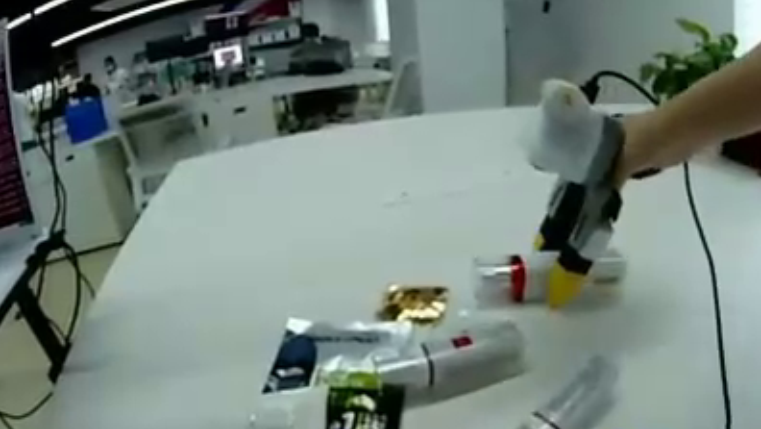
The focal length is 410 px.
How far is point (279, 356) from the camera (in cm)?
35.0
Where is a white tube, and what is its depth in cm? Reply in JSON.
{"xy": [289, 422], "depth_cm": 27.3}
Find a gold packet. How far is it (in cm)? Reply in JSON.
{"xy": [408, 304], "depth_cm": 40.6}
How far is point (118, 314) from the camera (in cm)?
42.6
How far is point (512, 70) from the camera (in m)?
3.519
